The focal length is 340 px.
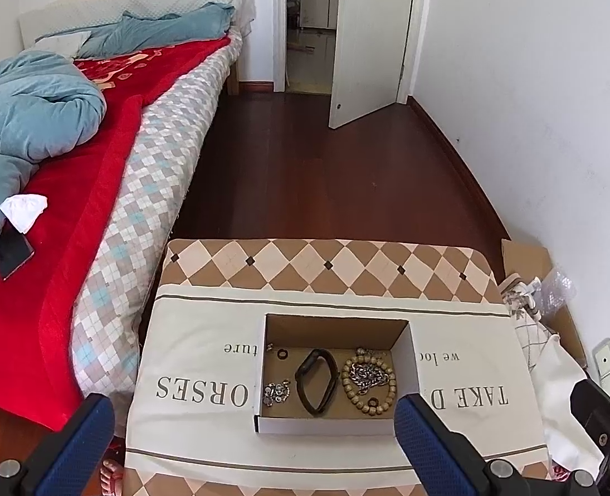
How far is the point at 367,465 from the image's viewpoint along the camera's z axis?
334 millimetres

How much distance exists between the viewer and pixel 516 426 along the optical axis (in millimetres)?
376

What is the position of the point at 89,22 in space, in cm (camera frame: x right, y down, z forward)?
(-128.1, -155.0, 153.8)

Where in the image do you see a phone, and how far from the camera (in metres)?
[14,252], 0.428 metres

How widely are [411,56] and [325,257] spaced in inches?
83.65

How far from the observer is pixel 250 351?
16.67 inches

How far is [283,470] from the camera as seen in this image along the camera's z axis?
0.322m

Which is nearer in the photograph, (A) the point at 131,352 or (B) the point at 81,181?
(A) the point at 131,352

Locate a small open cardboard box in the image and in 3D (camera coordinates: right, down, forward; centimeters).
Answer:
(338, 425), at (4.0, 18.0, 31.9)

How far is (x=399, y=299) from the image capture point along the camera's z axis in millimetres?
508

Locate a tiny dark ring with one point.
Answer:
[282,354]

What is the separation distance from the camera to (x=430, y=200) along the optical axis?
4.913 ft

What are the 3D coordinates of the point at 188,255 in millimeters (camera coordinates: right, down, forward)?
(-186, 10, 528)

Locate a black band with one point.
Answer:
[316,387]

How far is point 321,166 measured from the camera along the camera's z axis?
5.168 ft

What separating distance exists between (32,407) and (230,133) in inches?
63.37

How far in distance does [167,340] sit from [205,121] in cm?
75.8

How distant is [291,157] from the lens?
5.267 feet

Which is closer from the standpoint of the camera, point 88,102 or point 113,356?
point 113,356

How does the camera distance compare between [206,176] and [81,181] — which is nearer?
[81,181]

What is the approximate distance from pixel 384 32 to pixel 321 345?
1.960 m

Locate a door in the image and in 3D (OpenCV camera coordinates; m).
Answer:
(367, 18), at (0.382, -1.236, 1.520)

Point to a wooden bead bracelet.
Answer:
(367,384)
